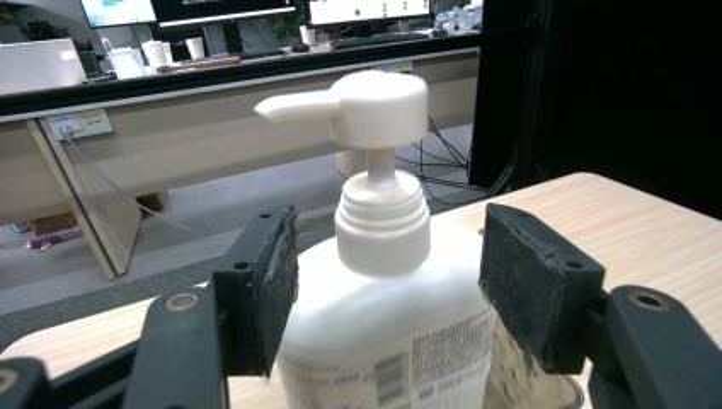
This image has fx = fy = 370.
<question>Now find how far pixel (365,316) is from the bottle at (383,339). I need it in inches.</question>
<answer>Approx. 0.5 in.</answer>
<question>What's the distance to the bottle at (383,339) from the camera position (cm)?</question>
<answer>Approx. 13.5 cm.</answer>
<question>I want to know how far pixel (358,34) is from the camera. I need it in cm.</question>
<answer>Approx. 173.9 cm.</answer>
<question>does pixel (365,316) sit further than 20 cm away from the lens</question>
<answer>Nope.</answer>
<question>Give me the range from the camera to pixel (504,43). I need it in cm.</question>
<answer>Approx. 121.2 cm.</answer>
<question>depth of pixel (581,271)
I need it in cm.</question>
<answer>Approx. 7.0 cm.</answer>
